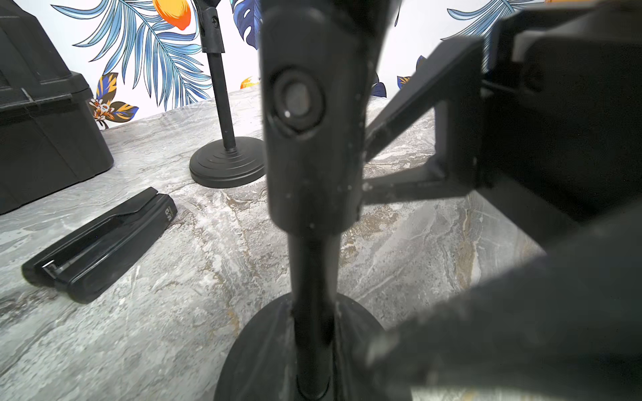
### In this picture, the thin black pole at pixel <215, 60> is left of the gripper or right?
left

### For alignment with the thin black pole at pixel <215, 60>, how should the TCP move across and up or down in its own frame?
left: 0.116 meters and up: 0.095 meters

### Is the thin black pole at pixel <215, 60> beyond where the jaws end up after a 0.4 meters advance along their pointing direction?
no

